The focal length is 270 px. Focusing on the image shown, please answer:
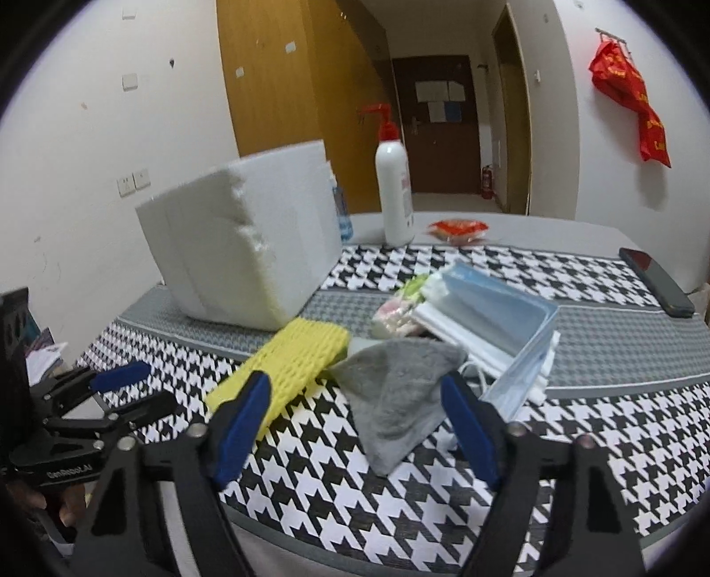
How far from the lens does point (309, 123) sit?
3.924ft

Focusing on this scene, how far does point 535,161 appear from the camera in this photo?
1375 mm

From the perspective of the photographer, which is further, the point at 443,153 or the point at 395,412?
the point at 443,153

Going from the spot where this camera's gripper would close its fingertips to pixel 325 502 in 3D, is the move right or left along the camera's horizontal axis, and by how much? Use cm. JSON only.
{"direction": "left", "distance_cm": 1.8}

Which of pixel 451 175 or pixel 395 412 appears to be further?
pixel 451 175

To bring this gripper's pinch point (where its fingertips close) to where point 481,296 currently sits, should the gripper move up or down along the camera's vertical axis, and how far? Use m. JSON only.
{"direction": "up", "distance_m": 0.040}

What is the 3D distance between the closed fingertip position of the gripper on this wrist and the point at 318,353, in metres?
0.068

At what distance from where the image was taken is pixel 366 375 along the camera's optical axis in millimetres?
162

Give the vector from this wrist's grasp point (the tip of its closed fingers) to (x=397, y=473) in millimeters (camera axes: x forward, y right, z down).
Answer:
(1, 23, 60)

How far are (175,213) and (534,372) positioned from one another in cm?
31.3

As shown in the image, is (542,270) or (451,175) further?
(451,175)

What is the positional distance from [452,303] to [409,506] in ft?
0.486

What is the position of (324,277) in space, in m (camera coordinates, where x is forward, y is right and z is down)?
(0.322, -0.037, -0.029)

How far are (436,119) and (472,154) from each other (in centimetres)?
66.3

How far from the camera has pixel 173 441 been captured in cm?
6.4

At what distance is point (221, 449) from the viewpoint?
0.065 metres

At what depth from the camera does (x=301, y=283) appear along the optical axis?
10.77 inches

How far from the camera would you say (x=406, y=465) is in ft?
0.440

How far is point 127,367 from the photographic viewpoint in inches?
6.60

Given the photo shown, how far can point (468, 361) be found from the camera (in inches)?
6.53

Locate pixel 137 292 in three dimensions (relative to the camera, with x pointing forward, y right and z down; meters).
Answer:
(0.916, -0.960, -0.042)

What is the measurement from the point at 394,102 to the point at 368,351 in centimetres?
357.5

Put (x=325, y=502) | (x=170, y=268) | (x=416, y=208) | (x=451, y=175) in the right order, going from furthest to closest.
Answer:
(x=451, y=175) → (x=416, y=208) → (x=170, y=268) → (x=325, y=502)

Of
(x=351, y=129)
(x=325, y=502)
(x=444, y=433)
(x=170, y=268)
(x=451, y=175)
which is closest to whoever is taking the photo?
(x=325, y=502)

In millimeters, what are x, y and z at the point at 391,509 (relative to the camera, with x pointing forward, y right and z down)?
(112, 19, 110)

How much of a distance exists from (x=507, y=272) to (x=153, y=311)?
0.503 m

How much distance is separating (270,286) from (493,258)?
267mm
